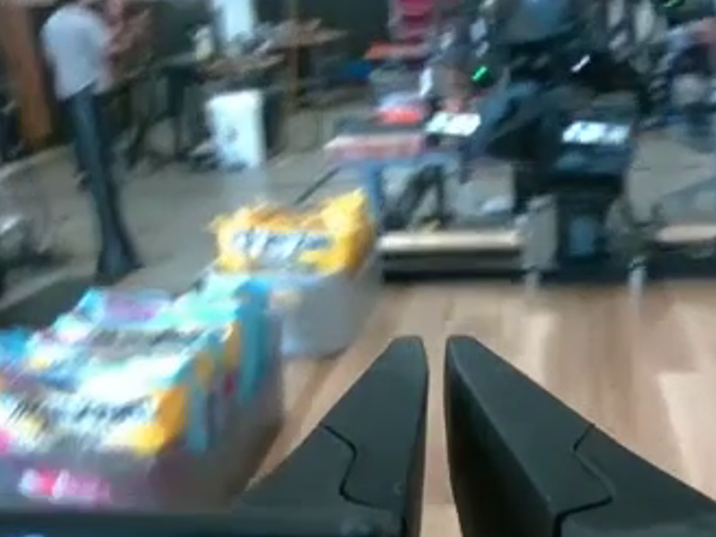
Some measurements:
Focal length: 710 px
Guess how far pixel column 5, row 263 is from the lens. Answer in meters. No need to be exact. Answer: 4.07 m.
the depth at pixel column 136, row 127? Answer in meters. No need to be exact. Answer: 5.58 m.
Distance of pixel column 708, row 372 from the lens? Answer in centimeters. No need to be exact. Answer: 55 cm.
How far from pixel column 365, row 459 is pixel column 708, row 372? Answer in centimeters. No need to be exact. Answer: 56 cm.
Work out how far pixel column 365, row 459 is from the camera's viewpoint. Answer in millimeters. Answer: 67 mm.
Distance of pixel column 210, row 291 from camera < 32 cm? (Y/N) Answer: N.
